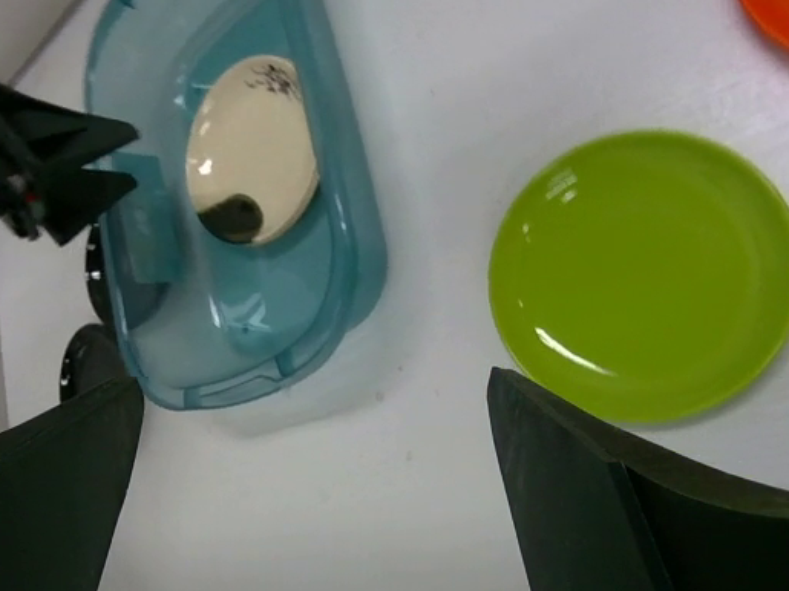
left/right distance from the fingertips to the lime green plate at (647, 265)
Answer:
right: 16.9 centimeters
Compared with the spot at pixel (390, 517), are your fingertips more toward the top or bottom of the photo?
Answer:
top
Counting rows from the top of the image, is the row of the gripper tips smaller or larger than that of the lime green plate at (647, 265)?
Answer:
larger
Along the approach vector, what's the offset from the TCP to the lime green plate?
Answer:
13.7 centimeters
